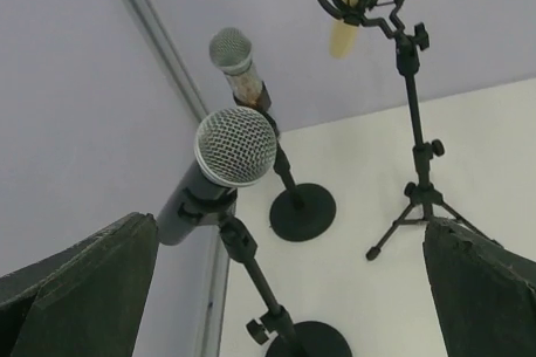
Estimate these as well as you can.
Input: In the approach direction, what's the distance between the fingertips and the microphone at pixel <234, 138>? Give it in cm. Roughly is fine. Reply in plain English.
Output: Along the gripper's pointing direction, the microphone at pixel <234, 138> lies ahead of the fingertips by 11 centimeters.
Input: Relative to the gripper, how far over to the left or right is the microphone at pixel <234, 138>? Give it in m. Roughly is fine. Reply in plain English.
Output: To line the gripper up with the microphone at pixel <234, 138>, it needs to move 0.03 meters left.
